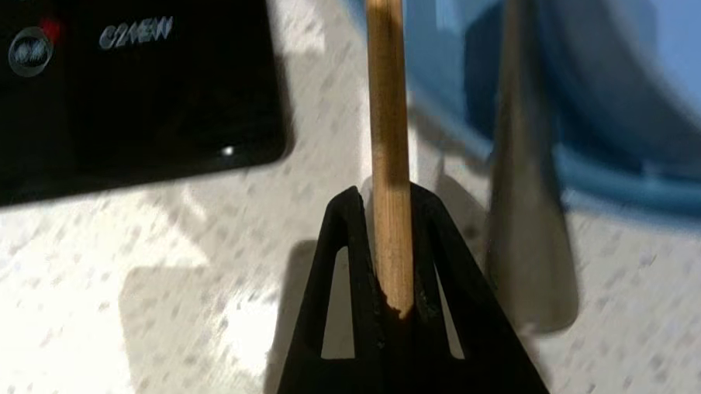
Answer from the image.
Distance, the point at (14, 56) to the cooktop seen at (54, 65), in cm? Just the number. Answer: 1.4
Tell me the distance between the camera and the cooktop seen at (54, 65). I need it in cm. Just the number. Answer: 15.3
quick q: the point at (357, 53) under 20 cm from the cam? Answer: Yes.
How far back from the lens is the point at (649, 383), in cm? Just the number. Answer: 14.4
Distance between the point at (649, 383) and the point at (1, 365) please
I need it in cm. Just the number. Answer: 19.8
How far away does the point at (2, 388) sit from the point where this was shot, in cm? Just the number. Answer: 15.1
What depth does the camera see the point at (14, 56) at, in cm? Just the number. Answer: 15.4
What's the camera's distance to the point at (19, 236), in cm? Just the number. Answer: 15.4
